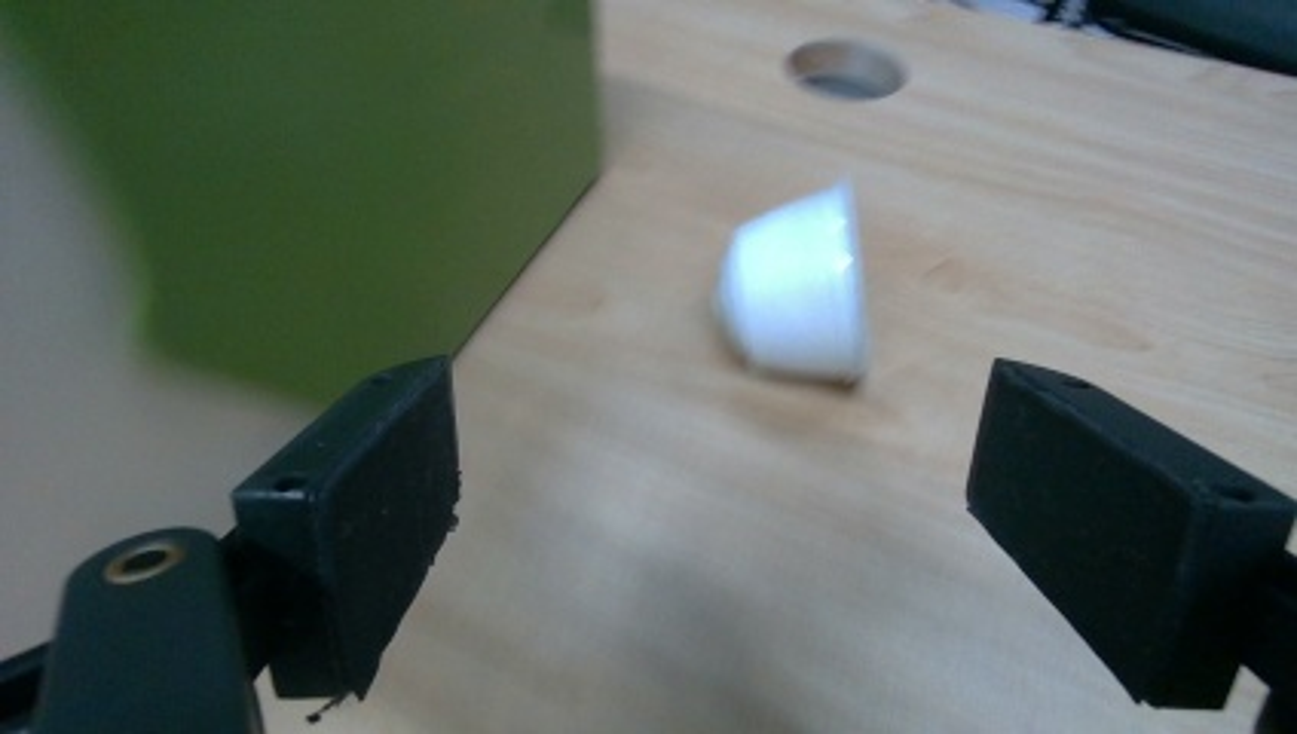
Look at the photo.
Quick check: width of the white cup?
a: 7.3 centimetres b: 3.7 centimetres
b
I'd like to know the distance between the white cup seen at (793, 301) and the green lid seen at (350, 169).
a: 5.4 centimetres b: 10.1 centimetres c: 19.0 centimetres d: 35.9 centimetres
b
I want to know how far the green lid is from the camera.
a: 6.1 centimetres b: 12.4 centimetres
b
